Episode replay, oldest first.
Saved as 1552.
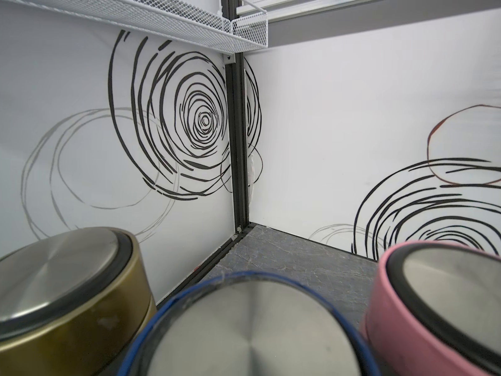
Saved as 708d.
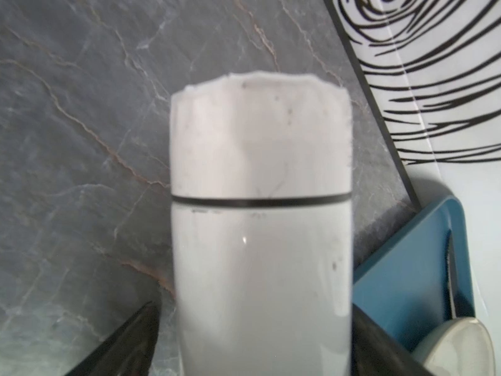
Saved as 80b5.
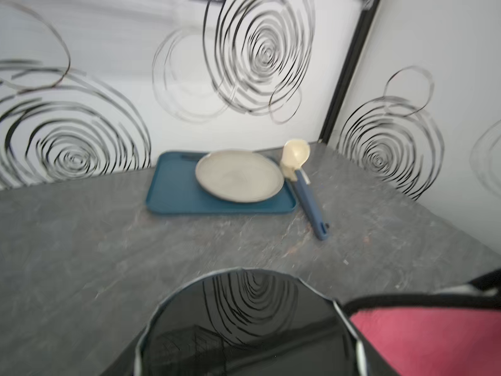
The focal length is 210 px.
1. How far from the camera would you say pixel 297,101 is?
27 inches
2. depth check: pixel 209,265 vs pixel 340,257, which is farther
pixel 340,257
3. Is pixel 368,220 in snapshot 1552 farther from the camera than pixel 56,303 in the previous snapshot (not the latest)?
yes
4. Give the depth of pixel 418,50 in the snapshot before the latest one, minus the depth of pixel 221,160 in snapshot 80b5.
-15 inches
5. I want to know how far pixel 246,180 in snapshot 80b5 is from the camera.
19 inches
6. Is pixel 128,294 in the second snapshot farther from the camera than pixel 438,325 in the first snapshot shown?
yes
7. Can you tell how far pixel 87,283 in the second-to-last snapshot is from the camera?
3 inches
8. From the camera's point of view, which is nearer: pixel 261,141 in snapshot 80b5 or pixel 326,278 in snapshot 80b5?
pixel 326,278 in snapshot 80b5
